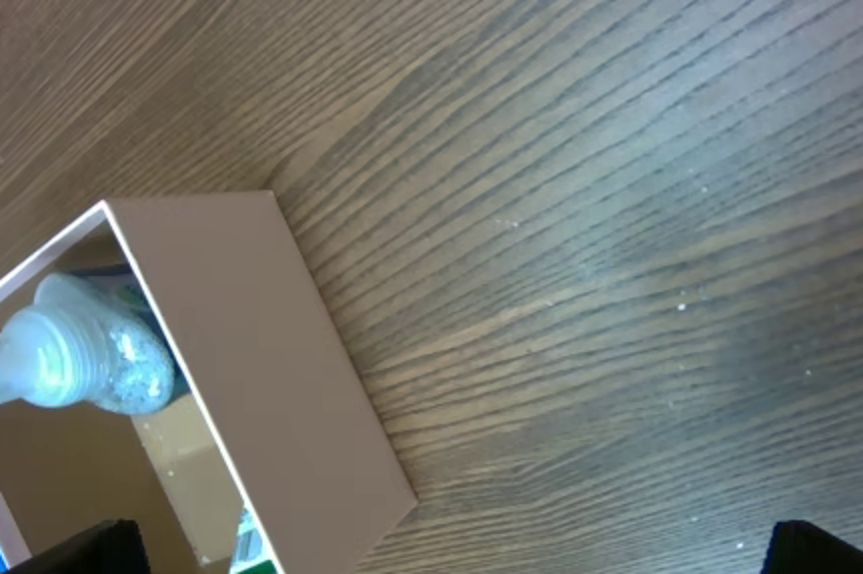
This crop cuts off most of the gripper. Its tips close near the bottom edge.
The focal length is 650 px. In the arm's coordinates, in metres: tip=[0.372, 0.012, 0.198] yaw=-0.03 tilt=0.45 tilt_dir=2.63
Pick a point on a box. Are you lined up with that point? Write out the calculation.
Box: pixel (61, 467)
Going straight down, the gripper lands at: (634, 304)
Gap right in the image ≈ -0.316 m
Gap up in the image ≈ -0.116 m
Image right, in the arm's axes = (cos(yaw), sin(yaw)) = (cos(-0.03), sin(-0.03)) = (1.000, -0.030)
Image up, in the arm's axes = (-sin(yaw), cos(yaw)) = (0.030, 1.000)
Move = gap right * image right + gap up * image up = -0.316 * (1.000, -0.030) + (-0.116) * (0.030, 1.000) = (-0.319, -0.107) m
Goal = tip + move = (0.372, 0.012) + (-0.319, -0.107) = (0.053, -0.095) m
Distance to move = sqrt((-0.319)^2 + (-0.107)^2) = 0.336 m
Lined up (within 0.02 m)? 0.336 >= 0.02, so no
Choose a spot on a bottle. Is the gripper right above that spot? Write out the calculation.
Bottle: pixel (75, 353)
Going straight down, the gripper lands at: (634, 304)
Gap right in the image ≈ -0.199 m
Gap up in the image ≈ -0.015 m
Image right, in the arm's axes = (cos(yaw), sin(yaw)) = (cos(-0.03), sin(-0.03)) = (1.000, -0.030)
Image up, in the arm's axes = (-sin(yaw), cos(yaw)) = (0.030, 1.000)
Move = gap right * image right + gap up * image up = -0.199 * (1.000, -0.030) + (-0.015) * (0.030, 1.000) = (-0.199, -0.009) m
Goal = tip + move = (0.372, 0.012) + (-0.199, -0.009) = (0.173, 0.003) m
Distance to move = sqrt((-0.199)^2 + (-0.009)^2) = 0.199 m
Lined up (within 0.02 m)? 0.199 >= 0.02, so no
